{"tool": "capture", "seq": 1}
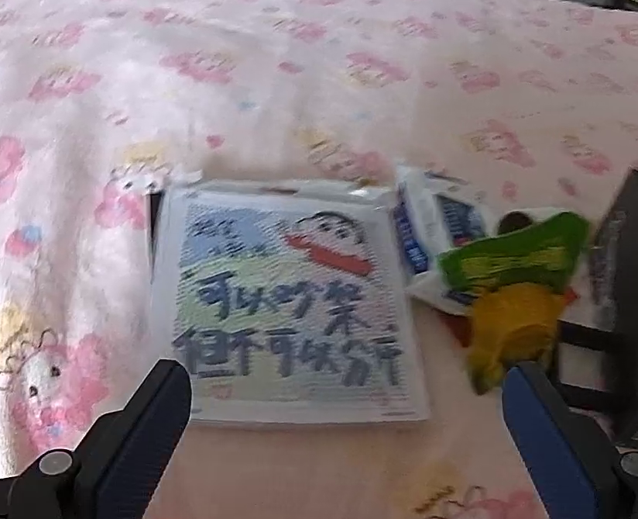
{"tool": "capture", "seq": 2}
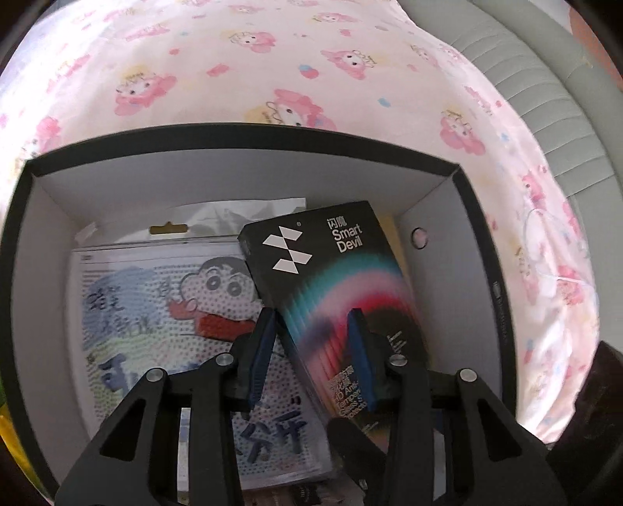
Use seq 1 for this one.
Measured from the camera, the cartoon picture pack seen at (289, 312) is 29.4 cm away.
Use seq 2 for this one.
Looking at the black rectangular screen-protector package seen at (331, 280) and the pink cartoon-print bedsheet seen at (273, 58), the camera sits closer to the black rectangular screen-protector package.
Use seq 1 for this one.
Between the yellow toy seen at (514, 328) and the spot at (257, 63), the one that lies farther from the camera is the spot at (257, 63).
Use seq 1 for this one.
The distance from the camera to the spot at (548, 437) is 8.6 cm.
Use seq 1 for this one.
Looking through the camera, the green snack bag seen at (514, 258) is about 30.6 cm away.
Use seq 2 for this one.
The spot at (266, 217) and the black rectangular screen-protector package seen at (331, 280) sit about 6.1 cm from each other.
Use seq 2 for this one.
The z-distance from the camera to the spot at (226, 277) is 13.6 cm.
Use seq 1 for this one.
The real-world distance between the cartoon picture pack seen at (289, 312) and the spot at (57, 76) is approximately 40.7 cm.
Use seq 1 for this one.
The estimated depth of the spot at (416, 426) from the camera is 28.3 cm.
